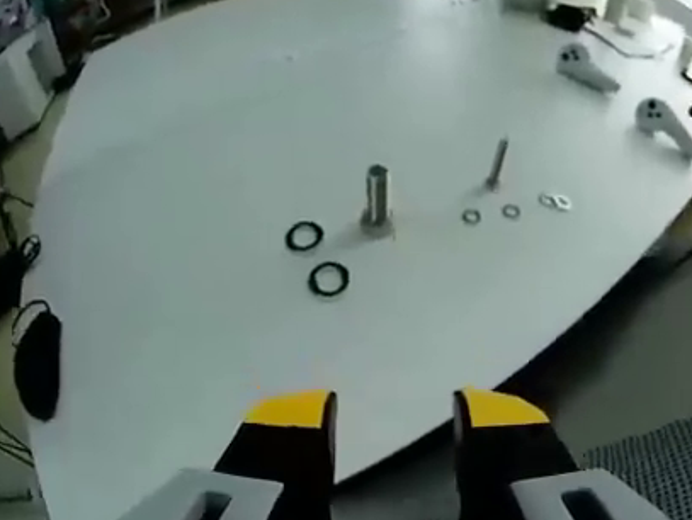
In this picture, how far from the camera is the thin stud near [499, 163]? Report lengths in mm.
I'd say 324 mm.
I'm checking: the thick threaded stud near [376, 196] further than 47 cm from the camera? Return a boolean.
False
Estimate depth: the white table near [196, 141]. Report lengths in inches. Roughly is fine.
17 in from the camera.
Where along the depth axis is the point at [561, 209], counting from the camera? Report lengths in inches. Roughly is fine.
Around 13 in.
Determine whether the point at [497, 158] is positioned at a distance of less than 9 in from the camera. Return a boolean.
False
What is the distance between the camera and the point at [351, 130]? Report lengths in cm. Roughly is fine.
The camera is 42 cm from the point at [351, 130].
